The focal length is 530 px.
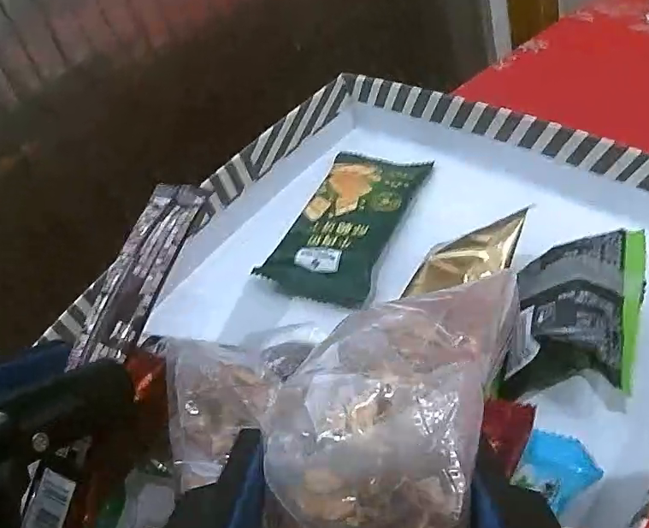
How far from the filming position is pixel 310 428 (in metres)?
0.111

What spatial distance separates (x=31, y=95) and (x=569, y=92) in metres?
0.374

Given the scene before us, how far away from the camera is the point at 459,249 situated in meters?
0.179

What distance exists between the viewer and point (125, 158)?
0.417m

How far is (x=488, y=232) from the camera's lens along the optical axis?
0.590ft

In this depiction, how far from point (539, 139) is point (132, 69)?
0.320 m

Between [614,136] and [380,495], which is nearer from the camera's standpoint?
[380,495]

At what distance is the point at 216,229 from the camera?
0.859 feet

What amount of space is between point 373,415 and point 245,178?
0.590 feet

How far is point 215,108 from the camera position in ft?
1.491

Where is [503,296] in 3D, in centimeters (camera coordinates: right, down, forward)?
(4.4, 0.8, 12.5)

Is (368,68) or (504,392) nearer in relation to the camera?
(504,392)

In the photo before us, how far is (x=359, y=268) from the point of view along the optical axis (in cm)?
21.7

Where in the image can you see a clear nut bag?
(385, 420)

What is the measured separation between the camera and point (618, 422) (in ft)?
0.496

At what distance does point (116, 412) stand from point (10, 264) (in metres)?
0.316

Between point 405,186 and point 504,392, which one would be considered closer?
point 504,392

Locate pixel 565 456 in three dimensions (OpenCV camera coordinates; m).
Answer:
(0.069, 0.054, 0.132)
